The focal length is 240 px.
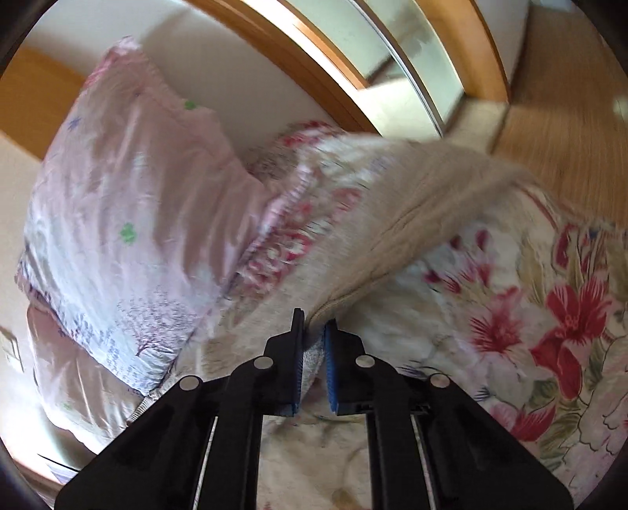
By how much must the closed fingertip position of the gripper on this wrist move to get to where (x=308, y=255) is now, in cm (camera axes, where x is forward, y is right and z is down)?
(6.0, -0.5, -3.6)

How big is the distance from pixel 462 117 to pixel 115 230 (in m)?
1.27

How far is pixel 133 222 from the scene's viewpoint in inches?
7.33

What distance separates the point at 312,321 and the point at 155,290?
0.643 feet

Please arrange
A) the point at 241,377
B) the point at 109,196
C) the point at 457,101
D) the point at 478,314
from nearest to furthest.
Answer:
the point at 241,377, the point at 478,314, the point at 109,196, the point at 457,101

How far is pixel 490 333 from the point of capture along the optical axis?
3.45 inches

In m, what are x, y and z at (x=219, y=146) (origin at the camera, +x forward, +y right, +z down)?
(0.222, -0.098, -0.113)

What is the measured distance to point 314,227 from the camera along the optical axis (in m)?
0.20

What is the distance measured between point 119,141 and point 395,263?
272 mm

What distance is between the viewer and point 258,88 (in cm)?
28.1

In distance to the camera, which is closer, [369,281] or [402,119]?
[369,281]

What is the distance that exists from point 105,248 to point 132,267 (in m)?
0.04

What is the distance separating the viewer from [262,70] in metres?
0.28

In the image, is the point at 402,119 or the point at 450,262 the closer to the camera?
the point at 450,262

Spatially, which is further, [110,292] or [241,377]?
[110,292]

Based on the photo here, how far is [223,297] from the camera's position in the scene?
0.831ft

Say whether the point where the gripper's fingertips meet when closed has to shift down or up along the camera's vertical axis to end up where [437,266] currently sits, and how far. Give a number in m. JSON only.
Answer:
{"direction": "up", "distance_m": 0.030}

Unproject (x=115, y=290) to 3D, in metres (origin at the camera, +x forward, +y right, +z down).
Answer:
(0.203, -0.224, 0.041)

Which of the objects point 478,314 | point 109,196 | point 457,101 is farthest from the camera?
point 457,101

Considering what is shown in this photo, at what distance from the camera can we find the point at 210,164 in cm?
21.3

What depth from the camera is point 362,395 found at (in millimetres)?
65

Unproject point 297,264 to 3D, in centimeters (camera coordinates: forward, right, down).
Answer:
(19.4, -1.3, 0.8)

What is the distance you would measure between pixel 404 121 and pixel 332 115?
973mm

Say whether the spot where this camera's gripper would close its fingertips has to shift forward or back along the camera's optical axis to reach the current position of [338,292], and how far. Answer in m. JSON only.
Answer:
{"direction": "back", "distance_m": 0.021}

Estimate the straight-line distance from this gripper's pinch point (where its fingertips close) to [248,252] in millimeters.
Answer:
135

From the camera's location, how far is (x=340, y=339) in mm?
91

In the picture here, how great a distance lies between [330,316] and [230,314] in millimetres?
162
